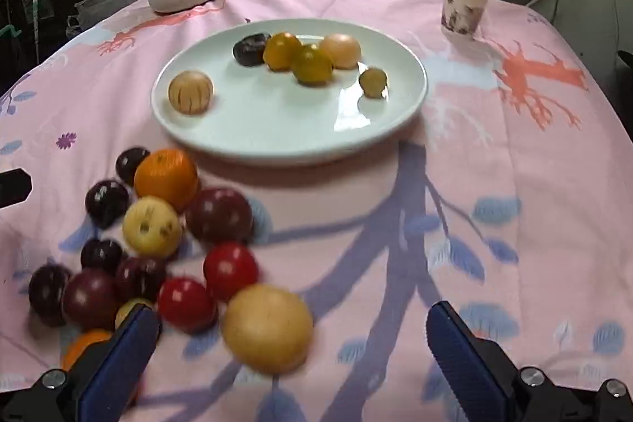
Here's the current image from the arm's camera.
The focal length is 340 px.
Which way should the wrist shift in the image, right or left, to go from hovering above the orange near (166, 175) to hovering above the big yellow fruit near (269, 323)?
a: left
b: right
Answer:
b: right
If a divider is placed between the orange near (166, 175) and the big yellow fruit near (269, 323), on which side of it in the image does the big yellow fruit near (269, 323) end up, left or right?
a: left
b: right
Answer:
b: right
